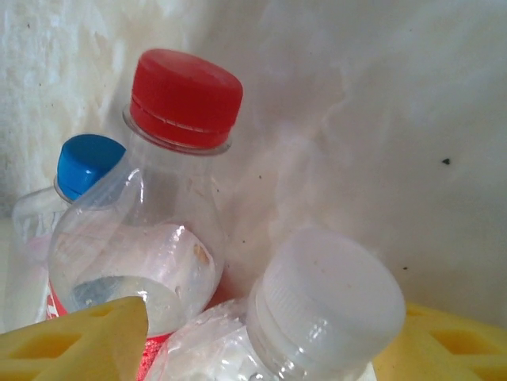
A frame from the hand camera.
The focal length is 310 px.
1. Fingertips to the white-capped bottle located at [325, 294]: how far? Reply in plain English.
The distance from the fingertips to the white-capped bottle located at [325, 294] is 0.026 m.
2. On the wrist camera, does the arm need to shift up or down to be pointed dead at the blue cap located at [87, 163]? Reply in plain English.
Pointing the TCP at the blue cap located at [87, 163] means moving it in the image up.
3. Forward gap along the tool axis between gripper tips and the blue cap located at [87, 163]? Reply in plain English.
In the gripper's forward direction, the gap from the tips to the blue cap located at [87, 163] measures 0.058 m.
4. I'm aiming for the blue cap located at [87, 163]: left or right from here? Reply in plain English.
For alignment with the blue cap located at [87, 163], the direction of travel is left.
